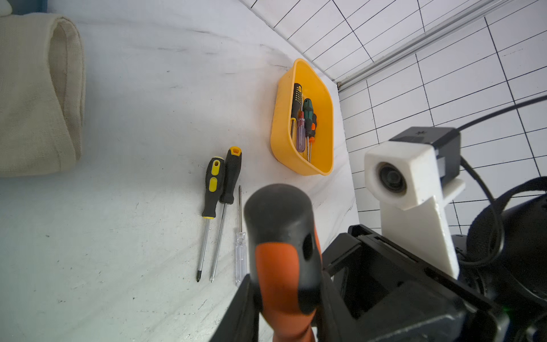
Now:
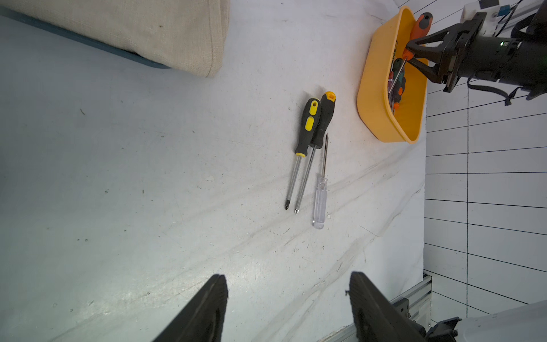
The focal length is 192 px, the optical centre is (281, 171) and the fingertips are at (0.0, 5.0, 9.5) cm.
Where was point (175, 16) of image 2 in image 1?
out of view
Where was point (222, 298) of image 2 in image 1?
out of view
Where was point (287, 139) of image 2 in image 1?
[191, 204]
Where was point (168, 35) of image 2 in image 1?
out of view
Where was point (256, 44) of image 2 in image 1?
[137, 117]
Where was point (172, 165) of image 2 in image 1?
[12, 289]
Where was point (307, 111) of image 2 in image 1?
[209, 172]
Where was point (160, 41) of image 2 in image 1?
out of view
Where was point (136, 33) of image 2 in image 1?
out of view
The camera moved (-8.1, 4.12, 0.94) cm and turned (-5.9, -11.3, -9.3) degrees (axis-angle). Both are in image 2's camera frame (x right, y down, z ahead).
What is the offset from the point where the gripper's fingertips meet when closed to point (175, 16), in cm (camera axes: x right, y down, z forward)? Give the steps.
In image 1: out of view, so can't triangulate
Depth by eye ≈ 17.1 cm
Right of the camera ≈ -9.5 cm
Down from the camera ≈ -13.0 cm
Offset = (right, down, depth) − fingertips = (-9.5, -13.0, 17.1) − (0.0, 5.0, 9.5) = (-9.5, -18.0, 7.6) cm
Between the fingers? no
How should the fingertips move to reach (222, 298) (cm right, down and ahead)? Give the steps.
In image 1: out of view, so can't triangulate
Depth by eye ≈ 7.9 cm
Right of the camera ≈ -2.4 cm
Down from the camera ≈ 4.9 cm
Offset = (right, down, depth) − fingertips = (-2.4, 4.9, 7.9) − (0.0, 5.0, 9.5) = (-2.4, -0.1, -1.6) cm
Between the fingers? maybe
